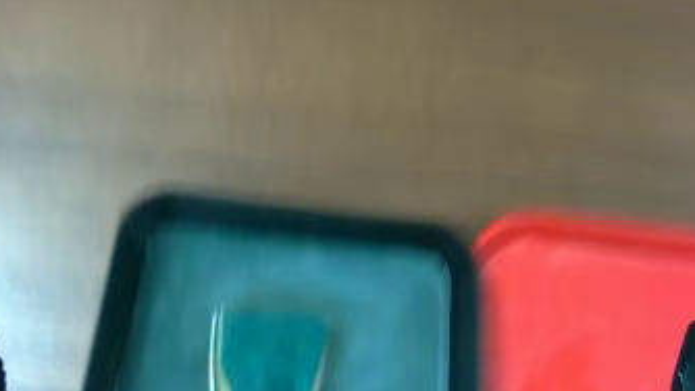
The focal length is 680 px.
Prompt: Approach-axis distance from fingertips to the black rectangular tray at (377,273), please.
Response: ~235 mm

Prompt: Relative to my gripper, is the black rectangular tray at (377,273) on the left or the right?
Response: Right

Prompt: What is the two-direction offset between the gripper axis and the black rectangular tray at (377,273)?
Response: 21 mm right, then 173 mm down

